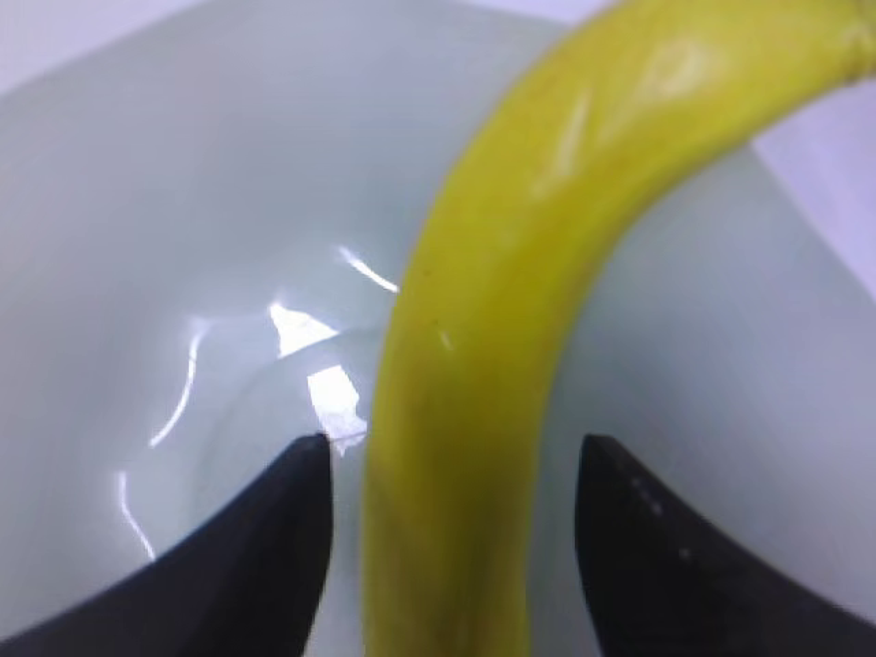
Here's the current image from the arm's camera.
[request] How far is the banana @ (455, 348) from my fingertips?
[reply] 43 millimetres.
